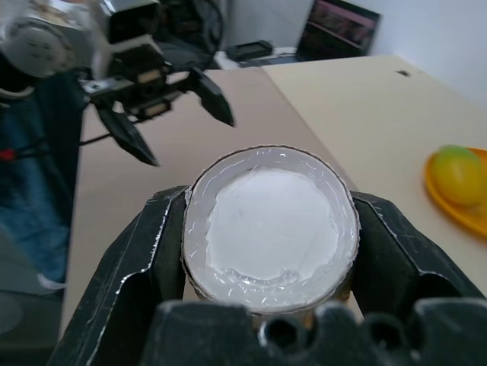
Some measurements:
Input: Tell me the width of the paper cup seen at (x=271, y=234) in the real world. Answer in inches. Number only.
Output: 1.8
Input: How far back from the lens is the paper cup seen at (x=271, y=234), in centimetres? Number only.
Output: 8.2
